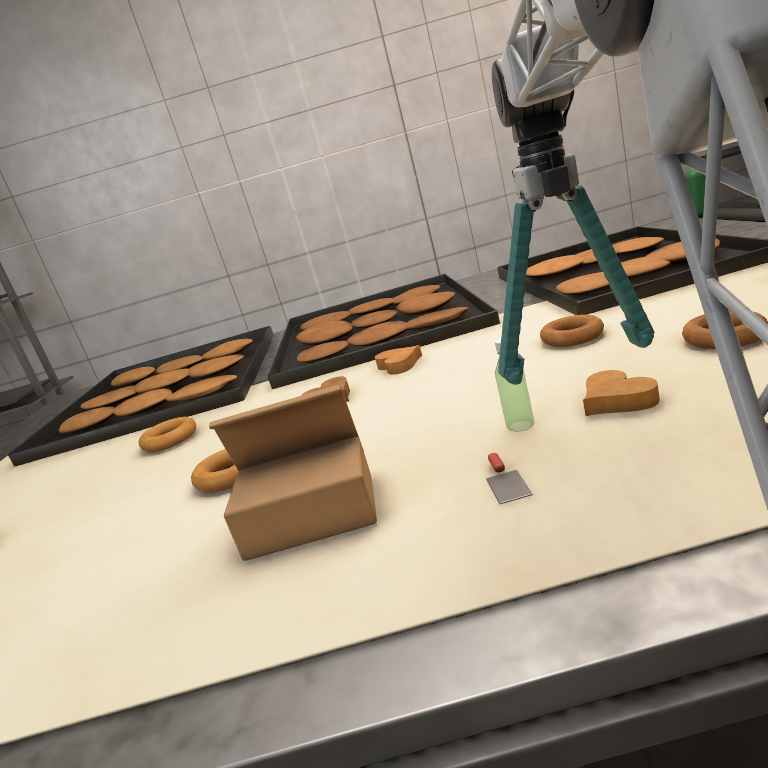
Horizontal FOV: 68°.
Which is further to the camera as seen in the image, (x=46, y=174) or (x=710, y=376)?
(x=46, y=174)

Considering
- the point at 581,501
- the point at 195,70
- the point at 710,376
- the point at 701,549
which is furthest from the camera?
the point at 195,70

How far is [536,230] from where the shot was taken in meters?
3.10

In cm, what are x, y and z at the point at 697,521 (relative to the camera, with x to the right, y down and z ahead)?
(38.5, 16.9, 69.9)

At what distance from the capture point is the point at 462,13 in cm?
274.9

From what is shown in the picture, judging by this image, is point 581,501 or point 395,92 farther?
point 395,92

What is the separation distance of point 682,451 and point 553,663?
423mm

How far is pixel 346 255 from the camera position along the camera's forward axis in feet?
10.04

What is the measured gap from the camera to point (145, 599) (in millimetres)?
865

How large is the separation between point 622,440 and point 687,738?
87.1 centimetres

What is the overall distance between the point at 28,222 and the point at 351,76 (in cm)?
178.1

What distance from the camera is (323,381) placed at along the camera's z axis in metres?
1.66

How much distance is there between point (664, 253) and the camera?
176.5 cm

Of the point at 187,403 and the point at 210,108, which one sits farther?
the point at 210,108

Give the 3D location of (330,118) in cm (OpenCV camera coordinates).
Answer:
(-26.7, -132.6, 284.6)

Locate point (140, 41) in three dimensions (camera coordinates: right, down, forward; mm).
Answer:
(-1144, -1609, 2677)

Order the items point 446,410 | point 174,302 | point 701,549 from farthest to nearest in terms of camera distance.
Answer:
point 174,302, point 446,410, point 701,549

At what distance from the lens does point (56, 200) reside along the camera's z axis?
286.1 cm

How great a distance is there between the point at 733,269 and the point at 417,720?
59.28 inches

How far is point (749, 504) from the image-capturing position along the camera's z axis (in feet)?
2.30

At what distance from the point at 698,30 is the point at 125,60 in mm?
3114

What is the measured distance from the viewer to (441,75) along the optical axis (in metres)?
2.83

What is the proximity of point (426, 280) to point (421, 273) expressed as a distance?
63.6 centimetres
